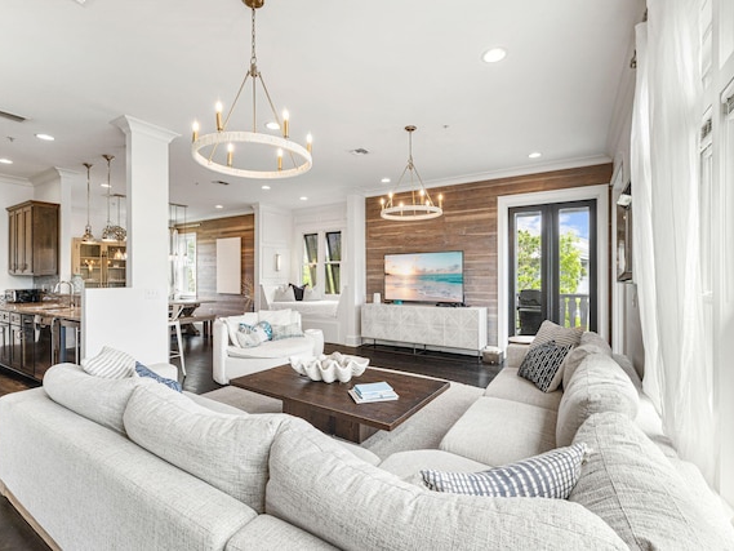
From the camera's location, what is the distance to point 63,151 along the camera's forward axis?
4.53 m

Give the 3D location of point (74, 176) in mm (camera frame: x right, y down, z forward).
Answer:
(-4381, -1487, 5466)

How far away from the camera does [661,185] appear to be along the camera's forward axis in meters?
1.60

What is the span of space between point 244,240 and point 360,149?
478 centimetres

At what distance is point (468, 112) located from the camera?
3547 mm

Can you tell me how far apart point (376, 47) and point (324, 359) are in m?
2.30

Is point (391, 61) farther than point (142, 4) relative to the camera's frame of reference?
Yes

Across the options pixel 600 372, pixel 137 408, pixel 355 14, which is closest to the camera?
pixel 137 408

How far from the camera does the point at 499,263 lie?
5.55 meters

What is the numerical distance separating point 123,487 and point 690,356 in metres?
2.10

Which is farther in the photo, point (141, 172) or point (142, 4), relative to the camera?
point (141, 172)

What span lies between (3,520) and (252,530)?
6.57 feet

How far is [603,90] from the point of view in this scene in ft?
10.3

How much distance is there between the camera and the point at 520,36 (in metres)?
2.43

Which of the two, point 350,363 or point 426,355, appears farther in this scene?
point 426,355

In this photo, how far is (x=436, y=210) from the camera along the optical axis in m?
4.43

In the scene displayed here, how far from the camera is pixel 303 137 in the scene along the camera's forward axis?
4146mm

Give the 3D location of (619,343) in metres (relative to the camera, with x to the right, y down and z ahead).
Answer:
(2.89, 0.78, 4.23)

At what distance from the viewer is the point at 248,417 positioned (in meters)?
1.17

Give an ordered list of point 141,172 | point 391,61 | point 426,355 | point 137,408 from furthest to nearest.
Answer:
point 426,355
point 141,172
point 391,61
point 137,408

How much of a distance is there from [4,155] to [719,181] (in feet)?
22.7

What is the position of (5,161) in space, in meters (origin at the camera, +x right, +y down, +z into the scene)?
(-4.90, -1.54, 4.95)

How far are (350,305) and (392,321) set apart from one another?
922 millimetres
